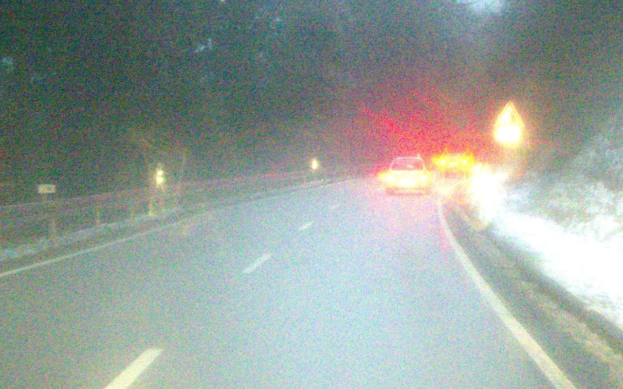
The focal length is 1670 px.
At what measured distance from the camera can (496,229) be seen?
4536 cm

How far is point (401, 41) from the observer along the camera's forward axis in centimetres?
4530

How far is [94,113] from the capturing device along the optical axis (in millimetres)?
44863

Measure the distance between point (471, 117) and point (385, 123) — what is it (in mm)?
2346

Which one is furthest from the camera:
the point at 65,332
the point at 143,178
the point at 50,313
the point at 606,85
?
the point at 143,178

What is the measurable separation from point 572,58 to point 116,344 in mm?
33795

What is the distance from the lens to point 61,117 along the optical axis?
44.3 meters

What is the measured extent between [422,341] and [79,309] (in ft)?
13.2

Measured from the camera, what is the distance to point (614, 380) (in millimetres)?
11137

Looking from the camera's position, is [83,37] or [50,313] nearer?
[50,313]

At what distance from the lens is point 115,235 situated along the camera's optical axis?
29060 mm

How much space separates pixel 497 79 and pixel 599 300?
29824mm

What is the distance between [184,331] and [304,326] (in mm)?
1025

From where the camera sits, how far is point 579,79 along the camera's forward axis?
44952mm

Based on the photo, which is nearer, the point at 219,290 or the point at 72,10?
the point at 219,290

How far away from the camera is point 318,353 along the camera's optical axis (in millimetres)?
12441

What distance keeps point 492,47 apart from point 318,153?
115ft

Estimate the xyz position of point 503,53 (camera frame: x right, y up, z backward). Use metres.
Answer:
(5.22, 3.81, -45.17)

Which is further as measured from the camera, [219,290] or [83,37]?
[83,37]

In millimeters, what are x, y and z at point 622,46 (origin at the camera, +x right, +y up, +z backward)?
(8395, 3952, -44752)

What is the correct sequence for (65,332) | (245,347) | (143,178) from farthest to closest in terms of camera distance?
(143,178)
(65,332)
(245,347)

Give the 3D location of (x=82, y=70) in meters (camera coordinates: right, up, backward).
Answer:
(-6.51, 3.53, -47.69)

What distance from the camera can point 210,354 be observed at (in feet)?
40.1
